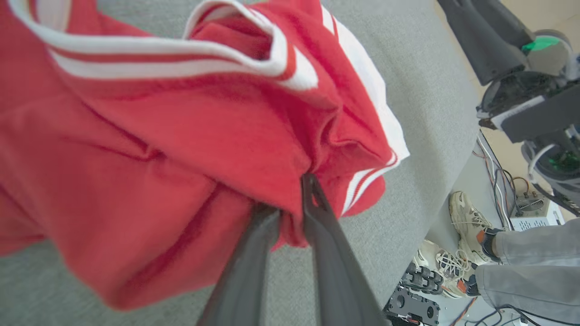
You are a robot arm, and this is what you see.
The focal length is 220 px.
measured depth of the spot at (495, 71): 15.2 centimeters
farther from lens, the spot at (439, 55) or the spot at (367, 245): the spot at (439, 55)
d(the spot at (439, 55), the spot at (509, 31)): 19.3 centimeters
